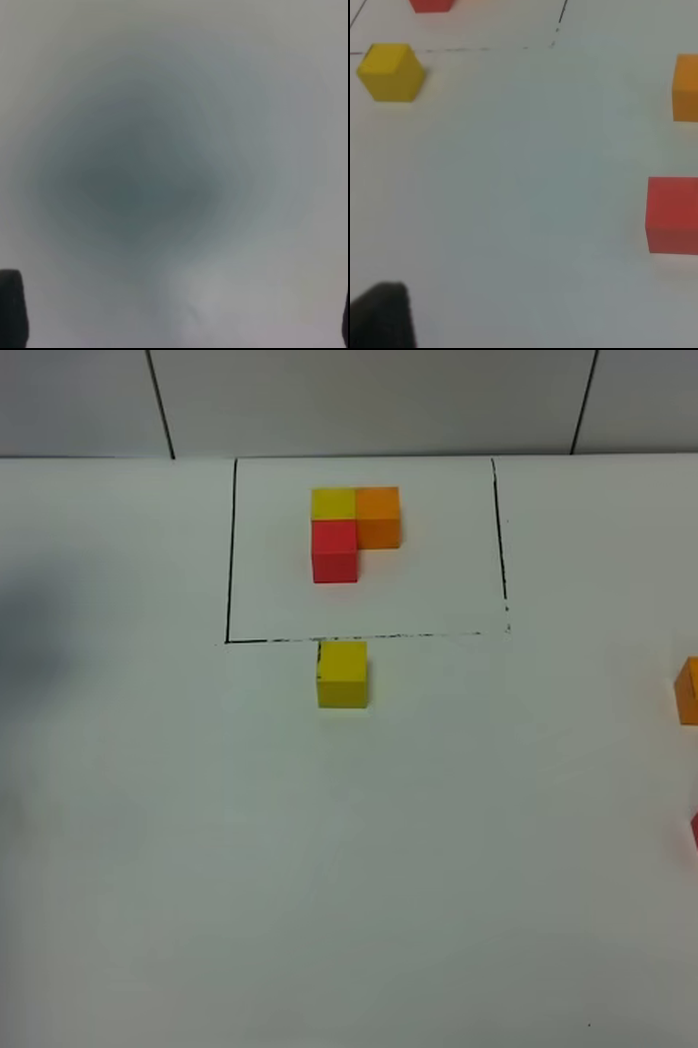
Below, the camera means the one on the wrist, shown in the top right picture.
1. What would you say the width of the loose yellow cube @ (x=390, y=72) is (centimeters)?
6
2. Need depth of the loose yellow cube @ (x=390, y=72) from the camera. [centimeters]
50
